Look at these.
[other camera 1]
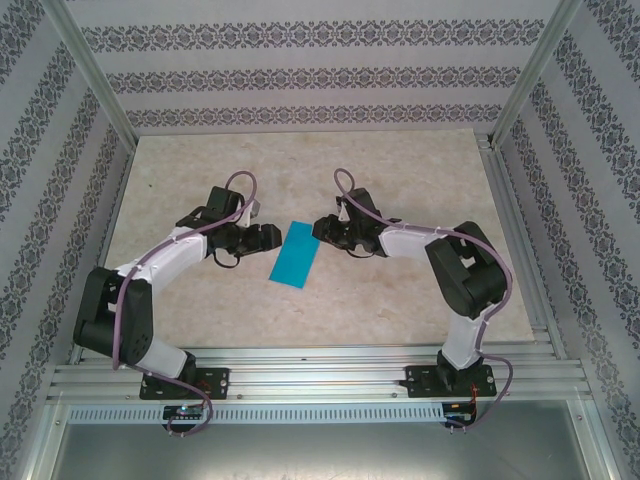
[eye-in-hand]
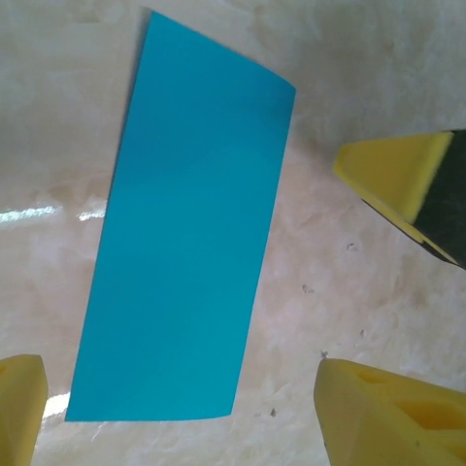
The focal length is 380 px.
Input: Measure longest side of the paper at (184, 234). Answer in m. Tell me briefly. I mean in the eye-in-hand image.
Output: Roughly 0.199m at its longest.
